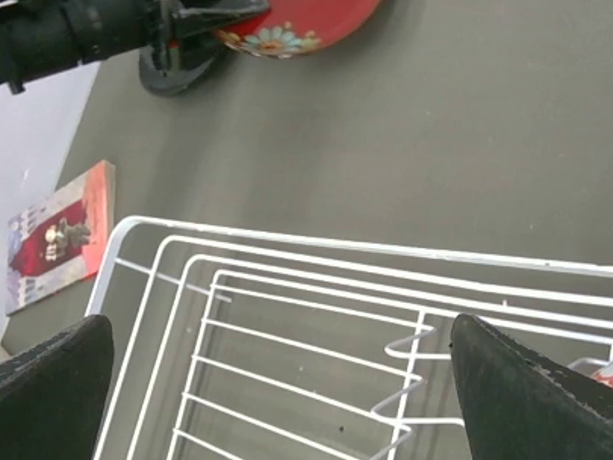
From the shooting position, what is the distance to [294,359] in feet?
1.454

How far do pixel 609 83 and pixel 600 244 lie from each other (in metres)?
0.104

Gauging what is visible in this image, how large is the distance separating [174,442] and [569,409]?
44.9 centimetres

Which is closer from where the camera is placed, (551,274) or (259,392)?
(551,274)

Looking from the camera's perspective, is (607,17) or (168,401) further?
(168,401)

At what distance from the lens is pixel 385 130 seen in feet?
1.518

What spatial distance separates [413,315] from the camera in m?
0.398

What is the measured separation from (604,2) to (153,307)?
0.437 metres

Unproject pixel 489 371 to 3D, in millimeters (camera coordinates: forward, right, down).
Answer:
(121, 37, 29)

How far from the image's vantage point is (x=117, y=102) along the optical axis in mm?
714

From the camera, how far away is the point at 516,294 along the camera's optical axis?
362 mm

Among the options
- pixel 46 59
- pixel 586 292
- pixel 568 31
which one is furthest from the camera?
pixel 46 59

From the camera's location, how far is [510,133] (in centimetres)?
40.0

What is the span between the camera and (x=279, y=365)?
1.474 feet

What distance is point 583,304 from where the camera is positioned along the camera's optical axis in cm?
33.9

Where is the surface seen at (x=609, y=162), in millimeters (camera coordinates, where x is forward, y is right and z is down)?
(356, 181, -40)

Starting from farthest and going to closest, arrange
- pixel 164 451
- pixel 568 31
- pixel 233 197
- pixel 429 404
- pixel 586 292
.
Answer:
pixel 233 197
pixel 164 451
pixel 568 31
pixel 429 404
pixel 586 292

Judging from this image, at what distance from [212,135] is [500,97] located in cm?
28.3

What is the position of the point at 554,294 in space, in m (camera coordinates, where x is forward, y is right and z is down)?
(0.349, 0.146, 0.038)

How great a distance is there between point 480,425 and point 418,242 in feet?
0.964

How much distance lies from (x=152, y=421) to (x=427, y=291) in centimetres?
27.2

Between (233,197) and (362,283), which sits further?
(233,197)

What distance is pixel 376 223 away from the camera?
17.32 inches
